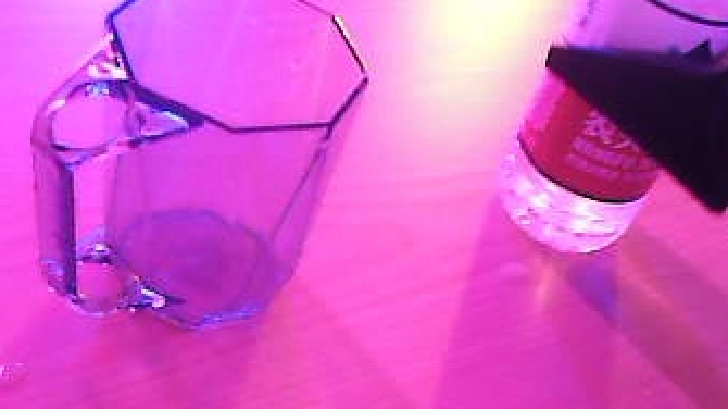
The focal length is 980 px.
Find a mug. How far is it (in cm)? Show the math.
Position in the image: (187, 144)
Edges: (50, 97), (317, 201)
Apparent size = √((317 - 50)² + (201 - 97)²) = 287 px
Actual size ≈ 8.8 cm
Distance = focal length · actual size / apparent size = 980 · 8.8 / 287 = 30.0 cm
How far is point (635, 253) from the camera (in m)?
0.46
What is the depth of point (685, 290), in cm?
45.0
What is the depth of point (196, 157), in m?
0.29
